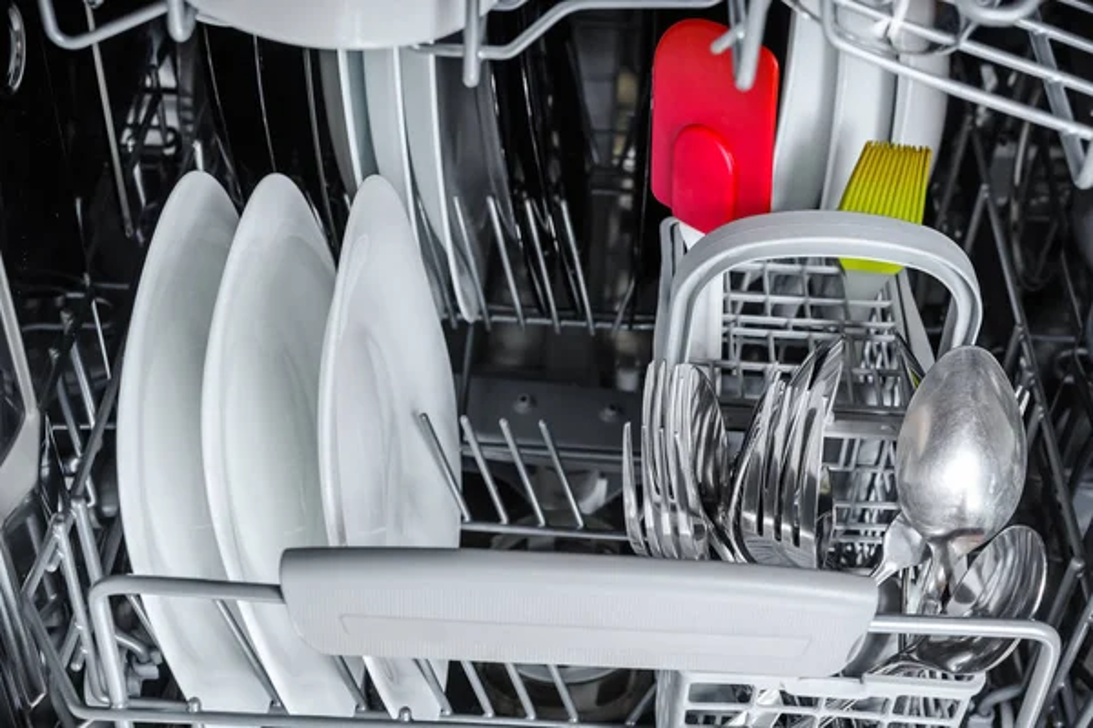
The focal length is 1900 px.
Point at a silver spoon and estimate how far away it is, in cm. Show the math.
Position in the image: (959, 461)
Endpoints: (935, 612), (975, 346)
Size in pixels = √((975 − 935)² + (612 − 346)²) = 269 px
Actual size ≈ 10.0 cm
Depth = focal length × actual size ÷ size in pixels = 1900 × 10.0 ÷ 269 = 70.6 cm
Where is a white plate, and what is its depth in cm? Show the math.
Position in the image: (175, 441)
Endpoints: (175, 186), (190, 696)
Size in pixels = √((190 − 175)² + (696 − 186)²) = 510 px
Actual size ≈ 19.8 cm
Depth = focal length × actual size ÷ size in pixels = 1900 × 19.8 ÷ 510 = 73.8 cm
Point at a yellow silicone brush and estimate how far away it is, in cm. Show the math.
Position in the image: (884, 197)
Endpoints: (855, 312), (900, 144)
Size in pixels = √((900 − 855)² + (312 − 144)²) = 174 px
Actual size ≈ 7.2 cm
Depth = focal length × actual size ÷ size in pixels = 1900 × 7.2 ÷ 174 = 78.6 cm
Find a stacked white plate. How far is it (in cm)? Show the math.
Position in the image: (283, 424)
Endpoints: (261, 708), (283, 179)
Size in pixels = √((283 − 261)² + (708 − 179)²) = 529 px
Actual size ≈ 21.0 cm
Depth = focal length × actual size ÷ size in pixels = 1900 × 21.0 ÷ 529 = 75.4 cm
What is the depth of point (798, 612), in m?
0.635
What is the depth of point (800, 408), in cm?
71.3
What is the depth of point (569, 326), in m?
0.977
